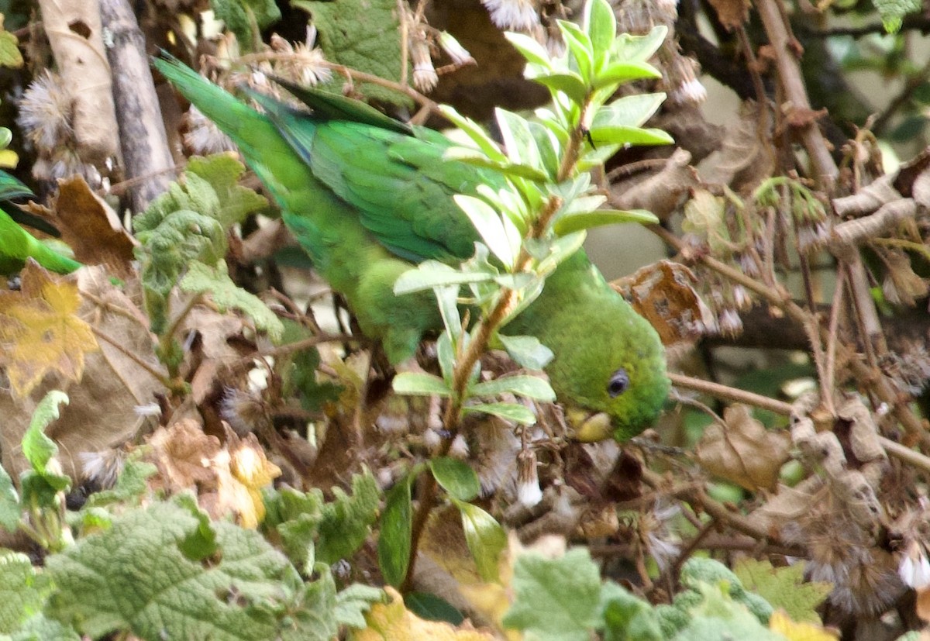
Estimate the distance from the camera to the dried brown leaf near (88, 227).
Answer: About 443 mm
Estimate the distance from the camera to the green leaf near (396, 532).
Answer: About 366 mm
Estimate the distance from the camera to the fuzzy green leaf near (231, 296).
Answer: About 381 mm
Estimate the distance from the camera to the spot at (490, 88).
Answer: About 559 mm
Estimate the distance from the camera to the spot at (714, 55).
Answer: About 581 mm
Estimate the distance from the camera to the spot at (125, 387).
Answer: About 419 mm
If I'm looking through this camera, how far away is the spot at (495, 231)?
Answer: About 347 mm
